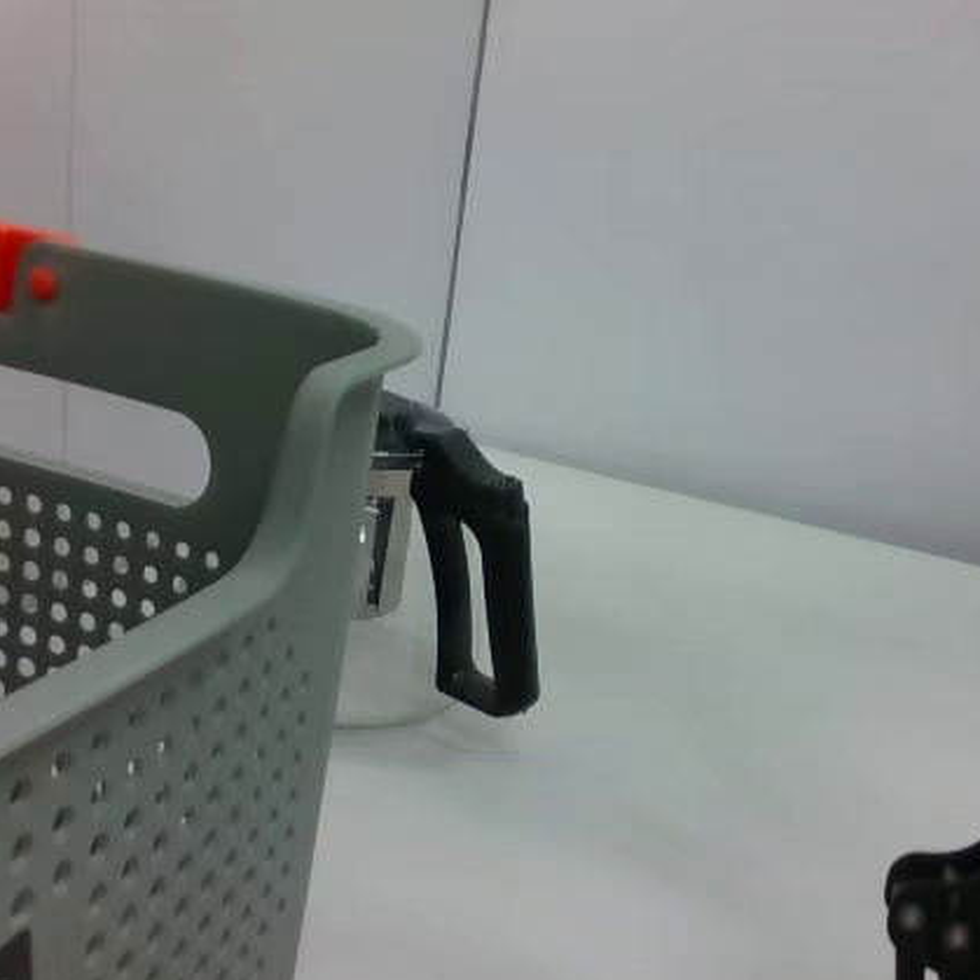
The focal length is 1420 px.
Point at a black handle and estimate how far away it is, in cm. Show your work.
Position in the image: (459, 490)
Endpoints: (450, 422), (503, 714)
Size in pixels = √((503 − 450)² + (714 − 422)²) = 297 px
Physical size ≈ 11.1 cm
Distance from the camera = focal length × physical size ÷ size in pixels = 1420 × 11.1 ÷ 297 = 53.1 cm
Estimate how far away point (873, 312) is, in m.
0.849
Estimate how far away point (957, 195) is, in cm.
81.3
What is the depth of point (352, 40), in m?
0.762
